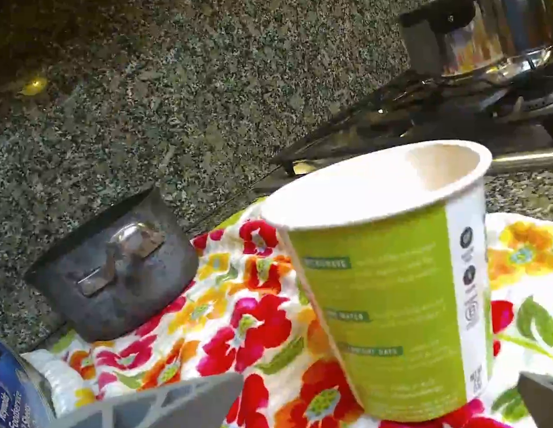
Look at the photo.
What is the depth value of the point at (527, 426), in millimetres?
133 millimetres from the camera.

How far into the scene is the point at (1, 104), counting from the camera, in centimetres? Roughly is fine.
It's about 55 centimetres away.

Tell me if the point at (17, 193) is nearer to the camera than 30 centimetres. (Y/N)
N

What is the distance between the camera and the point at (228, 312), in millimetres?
Estimated at 351 millimetres.

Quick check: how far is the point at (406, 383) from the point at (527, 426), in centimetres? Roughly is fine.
~5 centimetres

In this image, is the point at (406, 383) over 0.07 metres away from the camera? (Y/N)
Y

